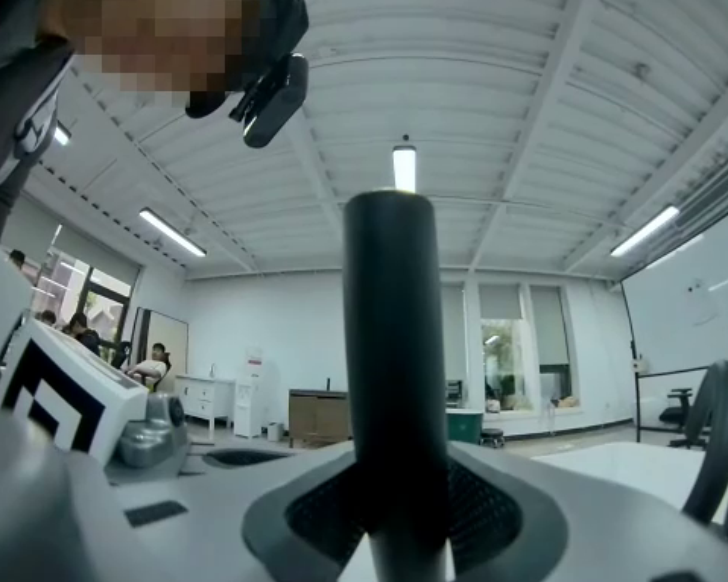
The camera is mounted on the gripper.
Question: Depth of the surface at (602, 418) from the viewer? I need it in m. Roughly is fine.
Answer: around 1.95 metres

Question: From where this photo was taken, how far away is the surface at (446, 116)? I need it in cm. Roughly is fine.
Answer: around 157 centimetres

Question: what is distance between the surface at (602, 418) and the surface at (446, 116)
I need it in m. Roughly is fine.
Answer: around 4.38 metres

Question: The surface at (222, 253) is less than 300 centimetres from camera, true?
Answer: nope

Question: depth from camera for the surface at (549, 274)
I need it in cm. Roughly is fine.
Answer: around 310 centimetres

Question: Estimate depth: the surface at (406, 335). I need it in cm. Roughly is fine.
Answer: around 10 centimetres

